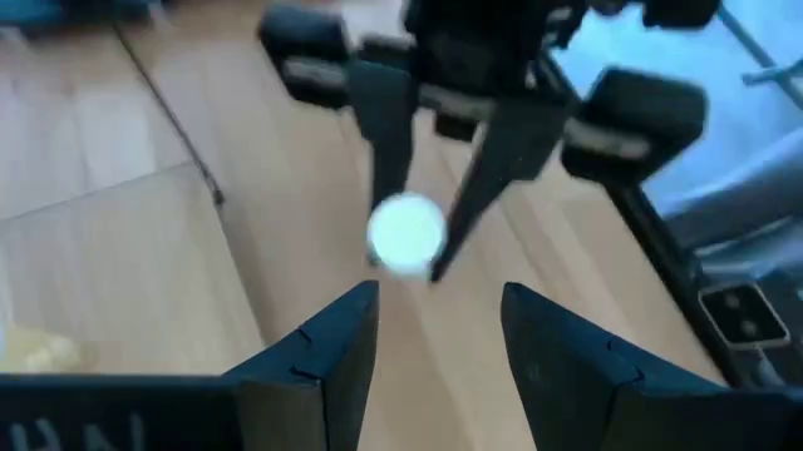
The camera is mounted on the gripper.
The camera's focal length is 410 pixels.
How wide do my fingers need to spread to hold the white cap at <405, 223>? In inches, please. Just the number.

1.1

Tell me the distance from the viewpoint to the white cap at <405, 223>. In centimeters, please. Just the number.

14.5

